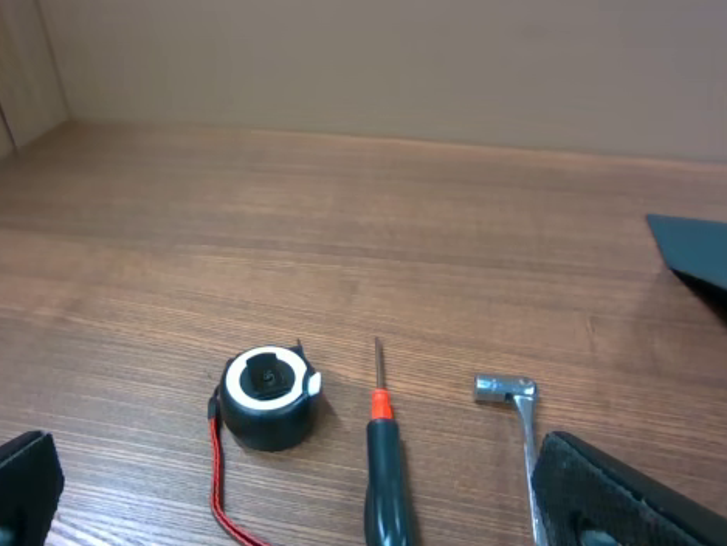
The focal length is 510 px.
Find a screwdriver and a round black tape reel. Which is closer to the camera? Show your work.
Screwdriver: at (388, 531), depth ≈ 21.9 cm
Round black tape reel: at (272, 382), depth ≈ 27.0 cm
Depths: 21.9 < 27.0
Closer to the camera: screwdriver
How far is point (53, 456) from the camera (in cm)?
9.4
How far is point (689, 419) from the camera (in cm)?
27.9
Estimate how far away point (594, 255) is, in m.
0.403
